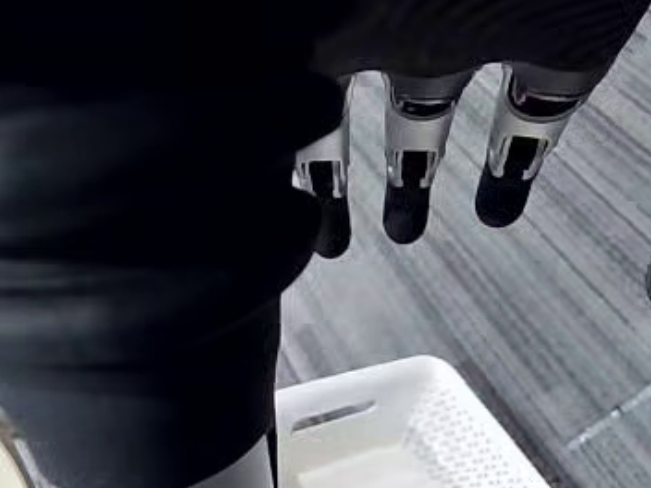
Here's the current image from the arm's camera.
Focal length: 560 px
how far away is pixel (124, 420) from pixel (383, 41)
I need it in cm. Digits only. 5.8
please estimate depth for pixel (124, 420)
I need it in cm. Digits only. 5.7
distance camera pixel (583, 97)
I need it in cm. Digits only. 12.0
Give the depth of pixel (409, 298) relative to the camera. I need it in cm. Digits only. 70.0
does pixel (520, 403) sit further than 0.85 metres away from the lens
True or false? false
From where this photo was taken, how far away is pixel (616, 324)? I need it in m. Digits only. 0.526
